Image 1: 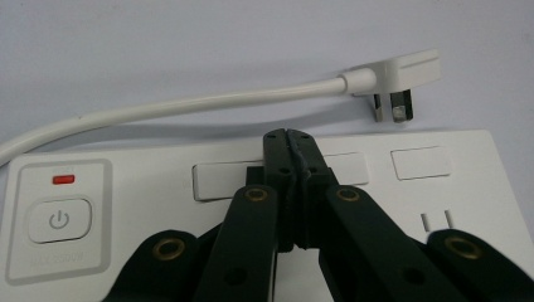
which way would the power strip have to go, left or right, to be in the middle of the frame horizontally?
Right.
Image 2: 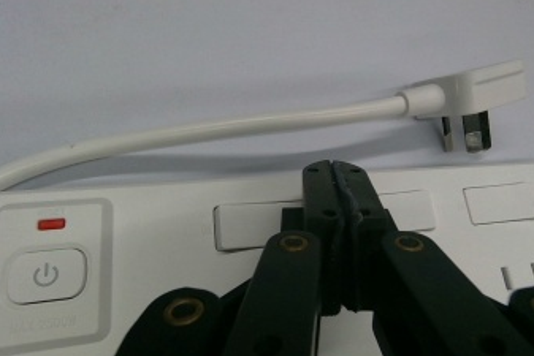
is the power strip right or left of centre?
Left.
